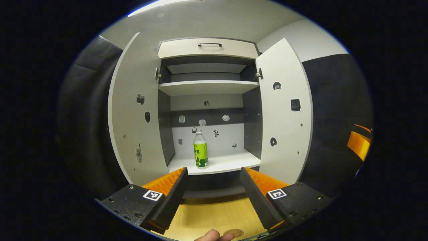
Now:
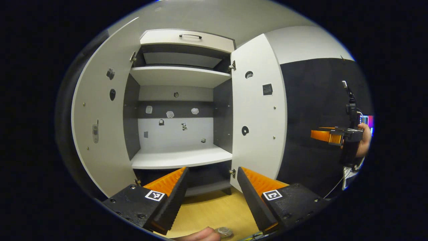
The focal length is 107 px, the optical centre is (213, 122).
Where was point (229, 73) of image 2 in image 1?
[256, 81]
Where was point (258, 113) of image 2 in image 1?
[286, 127]
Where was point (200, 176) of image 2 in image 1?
[230, 179]
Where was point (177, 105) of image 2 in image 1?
[208, 113]
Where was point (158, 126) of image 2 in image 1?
[192, 133]
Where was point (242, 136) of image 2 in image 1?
[270, 146]
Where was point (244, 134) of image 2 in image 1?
[272, 144]
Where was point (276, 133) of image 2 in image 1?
[300, 148]
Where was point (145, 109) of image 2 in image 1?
[179, 118]
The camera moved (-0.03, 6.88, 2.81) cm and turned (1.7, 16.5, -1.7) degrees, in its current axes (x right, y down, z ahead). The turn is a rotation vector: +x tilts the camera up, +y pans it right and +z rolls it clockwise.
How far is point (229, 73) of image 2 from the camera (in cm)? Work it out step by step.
In image 1: (256, 81)
Lens distortion: too large to triangulate
Depth by eye ≈ 49.1 cm
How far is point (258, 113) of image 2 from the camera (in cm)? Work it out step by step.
In image 1: (286, 127)
Lens distortion: too large to triangulate
Depth by eye ≈ 32.9 cm
